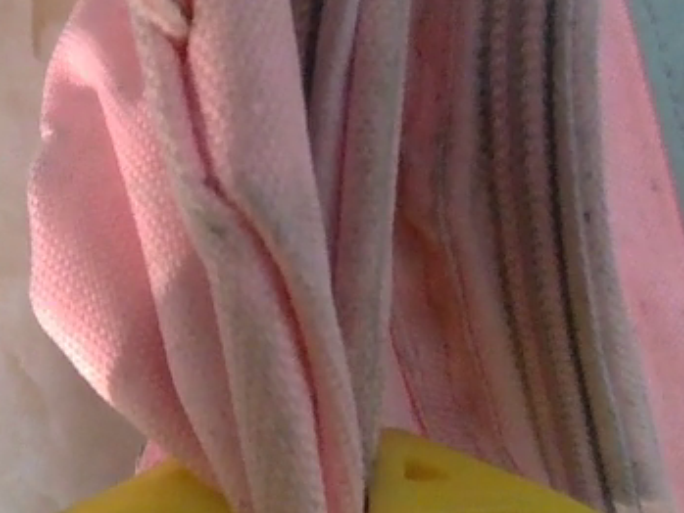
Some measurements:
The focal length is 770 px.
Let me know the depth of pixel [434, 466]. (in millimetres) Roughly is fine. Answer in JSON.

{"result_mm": 82}

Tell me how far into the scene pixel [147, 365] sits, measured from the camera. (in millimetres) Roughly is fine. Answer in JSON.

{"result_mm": 73}

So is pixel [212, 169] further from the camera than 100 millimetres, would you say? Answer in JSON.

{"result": false}

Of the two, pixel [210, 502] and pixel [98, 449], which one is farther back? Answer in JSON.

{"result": "pixel [98, 449]"}

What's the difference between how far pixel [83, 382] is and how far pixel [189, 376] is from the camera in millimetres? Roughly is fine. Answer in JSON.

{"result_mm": 143}

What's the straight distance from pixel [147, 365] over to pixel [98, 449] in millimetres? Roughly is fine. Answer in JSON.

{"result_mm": 159}

